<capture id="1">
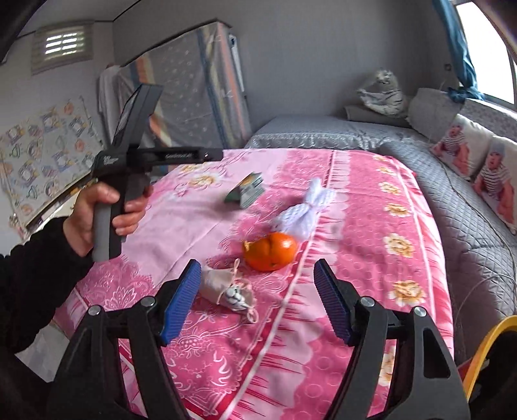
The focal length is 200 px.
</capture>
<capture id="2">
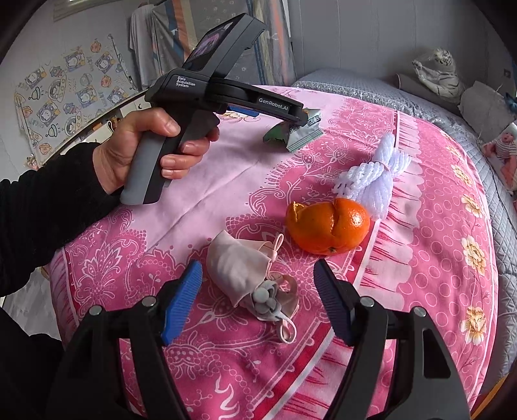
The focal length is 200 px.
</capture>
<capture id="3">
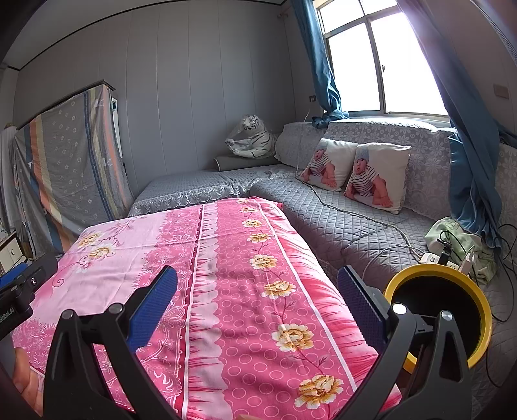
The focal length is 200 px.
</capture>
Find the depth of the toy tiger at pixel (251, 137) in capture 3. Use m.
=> 2.149 m
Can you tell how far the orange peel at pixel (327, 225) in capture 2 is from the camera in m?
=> 0.137 m
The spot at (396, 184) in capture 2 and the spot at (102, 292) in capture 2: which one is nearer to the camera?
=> the spot at (102, 292) in capture 2
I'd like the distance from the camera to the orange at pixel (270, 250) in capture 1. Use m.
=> 0.235 m
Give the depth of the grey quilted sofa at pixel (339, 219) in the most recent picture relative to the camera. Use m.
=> 0.791 m
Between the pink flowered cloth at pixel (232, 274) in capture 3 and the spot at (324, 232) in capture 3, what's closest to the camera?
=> the pink flowered cloth at pixel (232, 274) in capture 3
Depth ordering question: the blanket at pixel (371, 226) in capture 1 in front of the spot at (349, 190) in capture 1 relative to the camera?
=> yes
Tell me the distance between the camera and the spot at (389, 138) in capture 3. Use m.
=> 0.990 m
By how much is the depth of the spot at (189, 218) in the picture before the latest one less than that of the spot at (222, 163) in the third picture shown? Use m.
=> 1.889 m
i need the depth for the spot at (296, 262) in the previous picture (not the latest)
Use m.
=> 0.154 m
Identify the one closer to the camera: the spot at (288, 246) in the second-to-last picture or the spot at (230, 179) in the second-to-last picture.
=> the spot at (288, 246) in the second-to-last picture
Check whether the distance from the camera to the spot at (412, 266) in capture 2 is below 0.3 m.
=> yes
